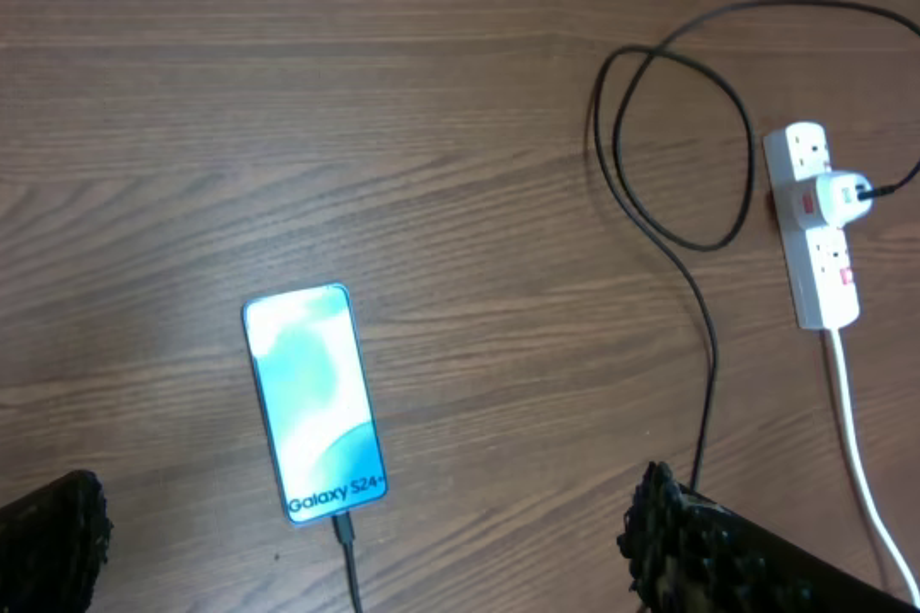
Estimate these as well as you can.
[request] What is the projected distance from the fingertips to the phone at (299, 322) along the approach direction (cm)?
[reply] 27.4 cm
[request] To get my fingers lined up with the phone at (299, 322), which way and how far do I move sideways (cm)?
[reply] left by 5.5 cm
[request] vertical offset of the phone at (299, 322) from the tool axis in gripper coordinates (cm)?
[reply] down by 10.8 cm
